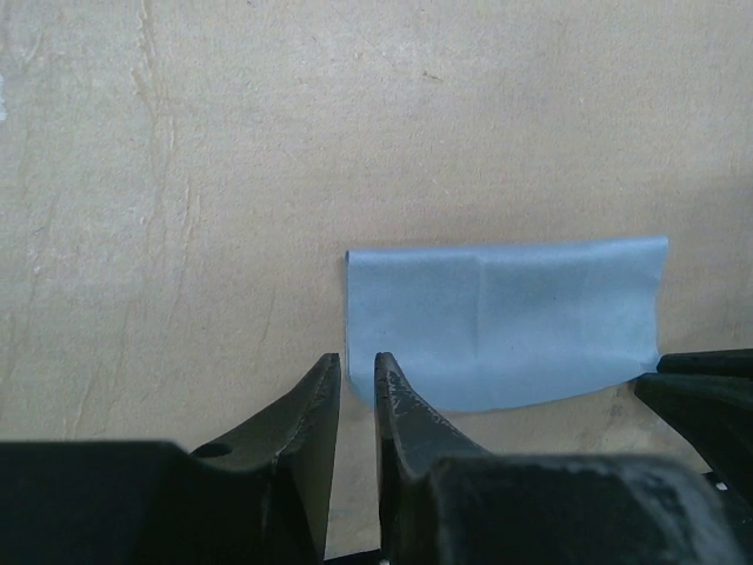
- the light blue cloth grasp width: 7 cm
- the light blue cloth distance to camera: 19 cm
